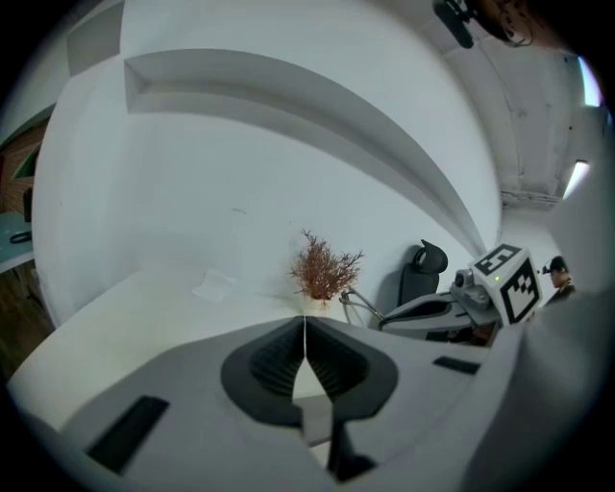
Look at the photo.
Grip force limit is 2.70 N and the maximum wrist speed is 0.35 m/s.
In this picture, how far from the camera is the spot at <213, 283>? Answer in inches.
That's 17.8 inches.
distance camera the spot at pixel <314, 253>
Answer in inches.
Approximately 18.8 inches.
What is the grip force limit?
The grip force limit is 2.70 N.
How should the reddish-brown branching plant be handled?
Gently, avoiding squeezing its thin branches.
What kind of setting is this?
It is an indoor room with plain white walls and a pale surface in front of the gripper.
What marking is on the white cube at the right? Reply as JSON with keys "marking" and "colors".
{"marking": "square fiducial-style tags", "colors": ["black", "white"]}
